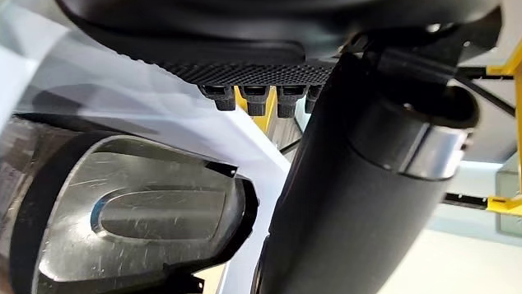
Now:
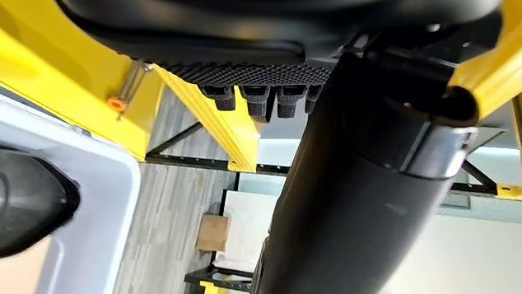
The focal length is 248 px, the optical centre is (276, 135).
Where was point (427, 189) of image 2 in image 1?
on the gripper
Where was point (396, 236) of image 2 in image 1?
on the gripper
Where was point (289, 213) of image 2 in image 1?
on the gripper
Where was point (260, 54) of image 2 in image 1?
on the gripper
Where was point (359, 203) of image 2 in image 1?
on the gripper
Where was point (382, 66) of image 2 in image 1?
on the gripper
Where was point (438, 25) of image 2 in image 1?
on the gripper
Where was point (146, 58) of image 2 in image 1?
on the gripper
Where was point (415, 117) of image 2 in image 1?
on the gripper
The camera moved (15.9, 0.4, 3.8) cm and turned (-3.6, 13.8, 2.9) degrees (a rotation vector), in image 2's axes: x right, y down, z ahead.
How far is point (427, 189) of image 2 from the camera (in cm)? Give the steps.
In image 1: it moves with the camera, so can't triangulate
Depth by eye ≈ 6.5 cm
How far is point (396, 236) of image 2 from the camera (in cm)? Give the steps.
In image 1: it moves with the camera, so can't triangulate
Depth by eye ≈ 7.2 cm
